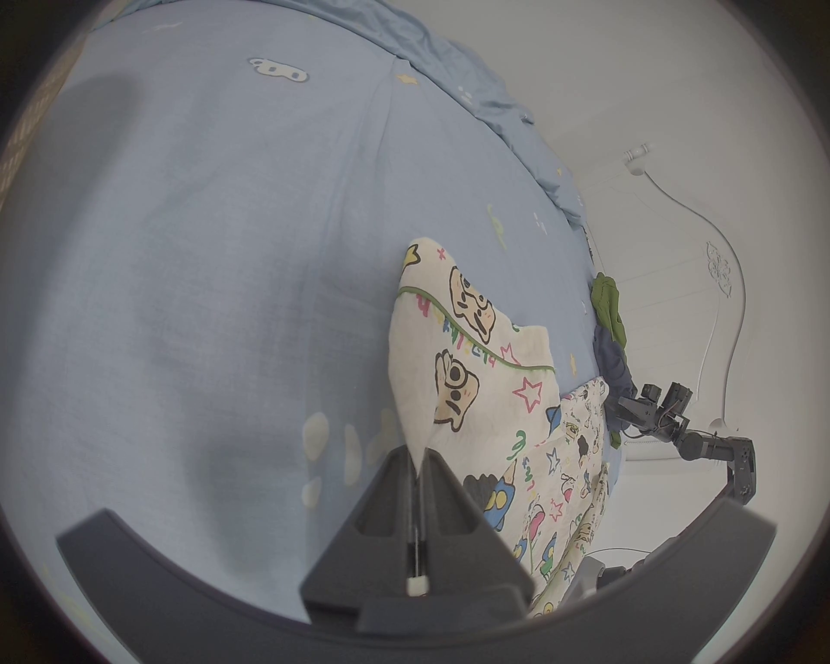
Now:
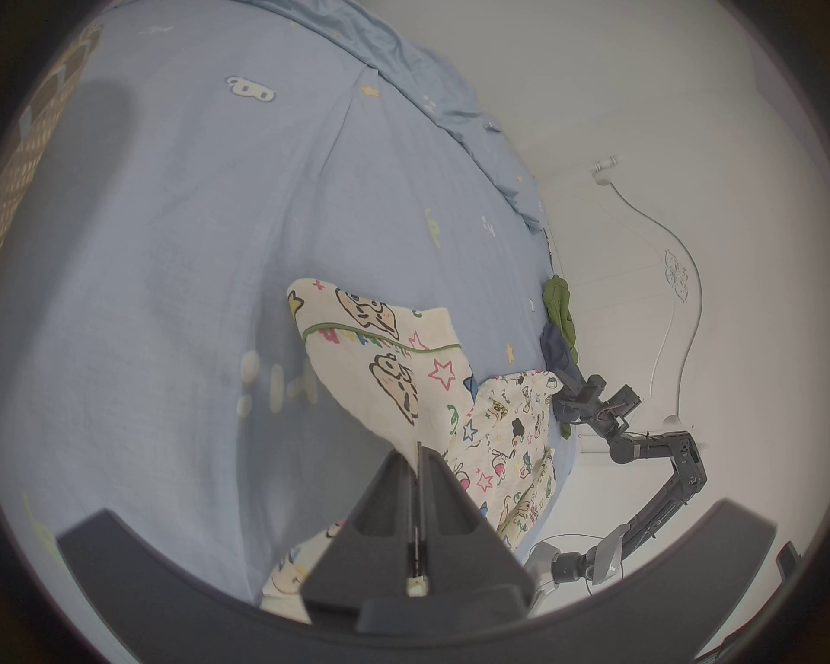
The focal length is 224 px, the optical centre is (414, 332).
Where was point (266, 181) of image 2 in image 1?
[312, 165]
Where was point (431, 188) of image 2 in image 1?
[488, 182]
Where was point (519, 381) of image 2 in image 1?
[584, 396]
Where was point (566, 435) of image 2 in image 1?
[615, 444]
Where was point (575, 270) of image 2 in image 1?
[616, 267]
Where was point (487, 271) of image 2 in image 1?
[548, 274]
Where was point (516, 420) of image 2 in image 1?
[581, 438]
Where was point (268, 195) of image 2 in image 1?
[316, 182]
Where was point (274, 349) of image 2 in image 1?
[343, 401]
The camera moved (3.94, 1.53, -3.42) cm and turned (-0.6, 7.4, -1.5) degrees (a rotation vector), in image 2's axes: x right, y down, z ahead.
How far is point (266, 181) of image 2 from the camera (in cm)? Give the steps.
In image 1: (312, 165)
Lens distortion: too large to triangulate
Depth ≈ 11.8 cm
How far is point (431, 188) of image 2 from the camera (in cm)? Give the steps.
In image 1: (488, 182)
Lens distortion: too large to triangulate
Depth ≈ 27.3 cm
